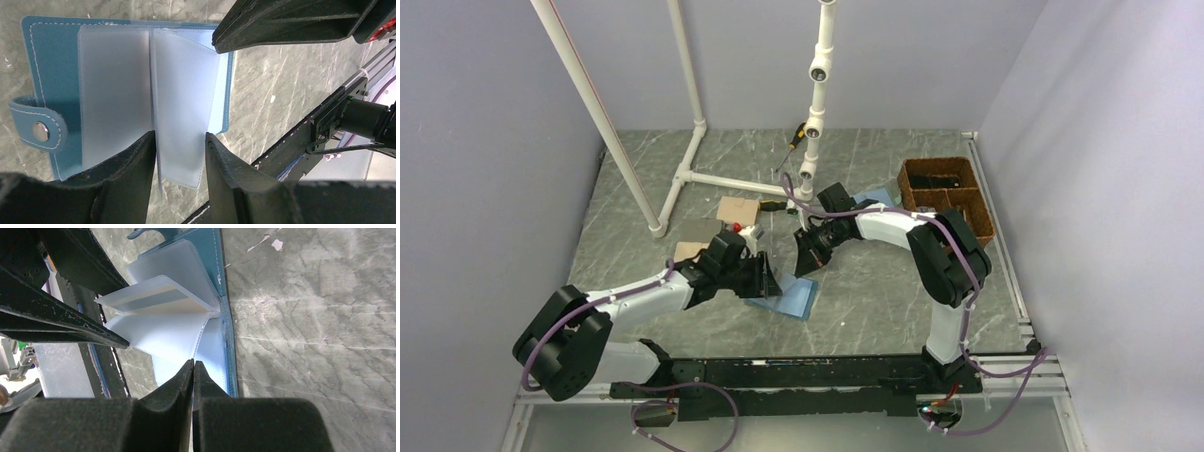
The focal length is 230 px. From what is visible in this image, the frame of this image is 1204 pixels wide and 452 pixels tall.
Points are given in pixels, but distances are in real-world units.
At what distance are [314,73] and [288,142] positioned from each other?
109 millimetres

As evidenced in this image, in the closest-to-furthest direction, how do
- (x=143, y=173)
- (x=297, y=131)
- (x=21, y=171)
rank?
(x=143, y=173) → (x=21, y=171) → (x=297, y=131)

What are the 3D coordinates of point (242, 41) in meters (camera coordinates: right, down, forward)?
(0.028, -0.045, 0.142)

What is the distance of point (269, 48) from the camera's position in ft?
0.822

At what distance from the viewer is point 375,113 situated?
37.7cm

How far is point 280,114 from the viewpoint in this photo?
307 millimetres

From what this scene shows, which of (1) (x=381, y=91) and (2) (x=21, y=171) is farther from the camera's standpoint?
(1) (x=381, y=91)

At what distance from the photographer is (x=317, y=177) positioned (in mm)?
474

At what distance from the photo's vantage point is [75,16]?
127mm

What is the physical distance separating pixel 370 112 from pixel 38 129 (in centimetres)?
45.7

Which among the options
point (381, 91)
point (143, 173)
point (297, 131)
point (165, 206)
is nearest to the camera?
point (143, 173)

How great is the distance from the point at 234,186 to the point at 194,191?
0.190 meters

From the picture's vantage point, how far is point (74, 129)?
0.137 meters

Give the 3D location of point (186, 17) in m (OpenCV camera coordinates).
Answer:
(-0.009, -0.074, 0.173)

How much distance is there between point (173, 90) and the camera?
5.36 inches

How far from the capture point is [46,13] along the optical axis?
11.9cm

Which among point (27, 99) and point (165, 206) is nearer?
point (27, 99)

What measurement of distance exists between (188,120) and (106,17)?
83 mm

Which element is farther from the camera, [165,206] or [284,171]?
[284,171]

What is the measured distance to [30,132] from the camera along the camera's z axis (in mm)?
103

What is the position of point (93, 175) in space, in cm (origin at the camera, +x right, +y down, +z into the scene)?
(-3.6, 2.2, 7.6)

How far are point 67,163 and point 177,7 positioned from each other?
13.5cm

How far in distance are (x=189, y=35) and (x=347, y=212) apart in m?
0.155
